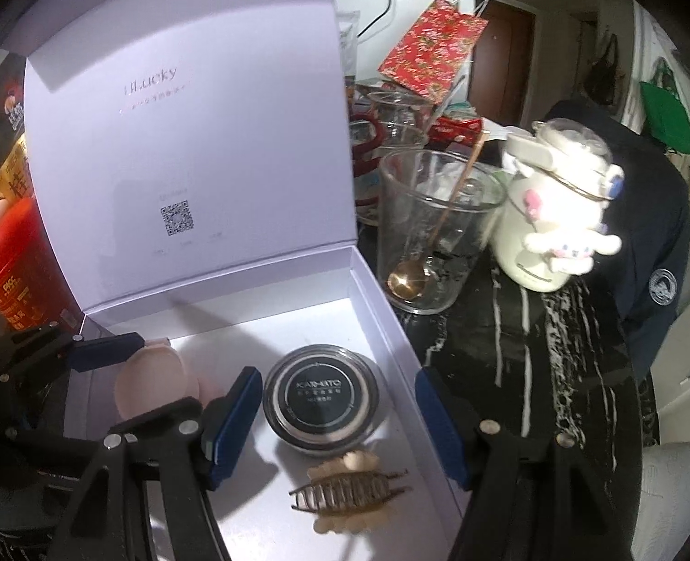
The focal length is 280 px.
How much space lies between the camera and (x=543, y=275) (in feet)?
0.664

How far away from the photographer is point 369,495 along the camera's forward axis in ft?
0.309

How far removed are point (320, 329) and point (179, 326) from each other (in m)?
0.107

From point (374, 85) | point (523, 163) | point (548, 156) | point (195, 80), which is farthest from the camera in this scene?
point (374, 85)

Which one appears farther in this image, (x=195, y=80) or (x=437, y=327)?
(x=437, y=327)

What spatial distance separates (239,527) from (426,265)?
19.7cm

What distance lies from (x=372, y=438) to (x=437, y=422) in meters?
0.080

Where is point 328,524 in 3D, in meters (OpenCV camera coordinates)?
(-0.007, 0.108, 0.090)

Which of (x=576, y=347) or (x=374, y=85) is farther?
(x=374, y=85)

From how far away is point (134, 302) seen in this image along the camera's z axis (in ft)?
0.501

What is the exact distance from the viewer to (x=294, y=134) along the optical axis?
138mm

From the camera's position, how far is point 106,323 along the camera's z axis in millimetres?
153

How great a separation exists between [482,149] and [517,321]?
0.340 metres

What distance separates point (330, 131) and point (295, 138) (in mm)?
20

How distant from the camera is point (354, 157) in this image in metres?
0.207

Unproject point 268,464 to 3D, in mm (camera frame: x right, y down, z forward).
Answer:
(-45, 107, 134)

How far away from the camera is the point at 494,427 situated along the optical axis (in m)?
0.069

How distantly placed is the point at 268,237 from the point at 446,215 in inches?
4.03

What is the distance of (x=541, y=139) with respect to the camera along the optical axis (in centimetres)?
16.2

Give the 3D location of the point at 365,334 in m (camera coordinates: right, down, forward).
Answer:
(0.014, 0.037, 0.190)

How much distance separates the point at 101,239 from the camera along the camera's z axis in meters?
0.125

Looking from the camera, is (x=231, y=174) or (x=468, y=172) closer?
(x=231, y=174)

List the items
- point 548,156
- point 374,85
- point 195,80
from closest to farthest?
1. point 195,80
2. point 548,156
3. point 374,85
